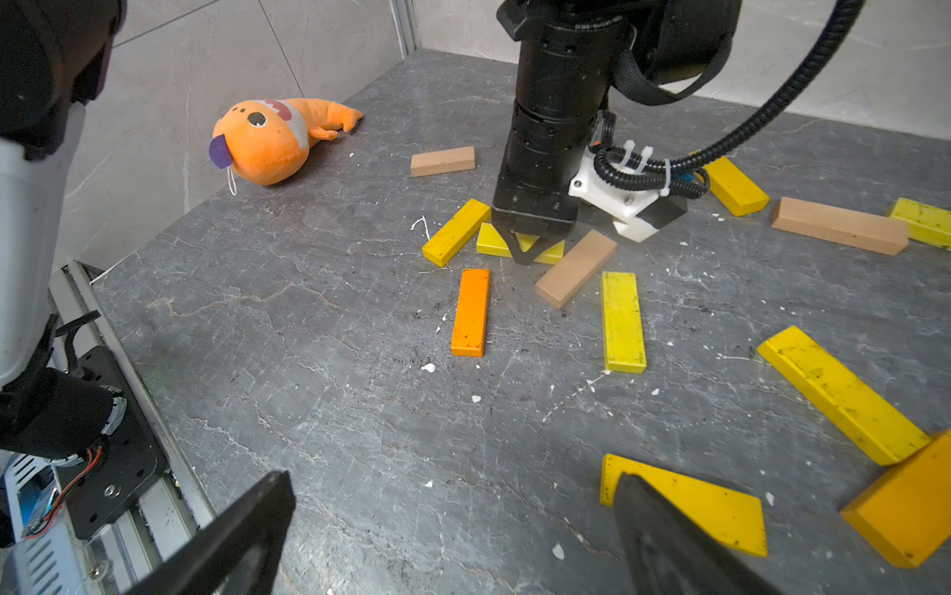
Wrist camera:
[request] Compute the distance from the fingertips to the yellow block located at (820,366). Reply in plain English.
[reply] Right now, the yellow block located at (820,366) is 307 mm from the gripper tips.
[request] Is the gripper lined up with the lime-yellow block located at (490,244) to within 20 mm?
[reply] No.
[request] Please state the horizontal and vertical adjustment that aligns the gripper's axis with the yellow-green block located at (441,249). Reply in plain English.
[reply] The in-plane displacement from the gripper axis to the yellow-green block located at (441,249) amounts to 22 mm to the left and 31 mm down.
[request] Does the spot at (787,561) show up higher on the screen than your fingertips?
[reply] No.
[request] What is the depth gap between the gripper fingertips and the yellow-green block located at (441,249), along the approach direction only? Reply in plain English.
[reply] Along the tool axis, the yellow-green block located at (441,249) sits beyond the tool tip by 288 mm.
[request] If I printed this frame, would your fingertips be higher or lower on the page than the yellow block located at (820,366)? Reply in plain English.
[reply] The fingertips are lower in the frame.
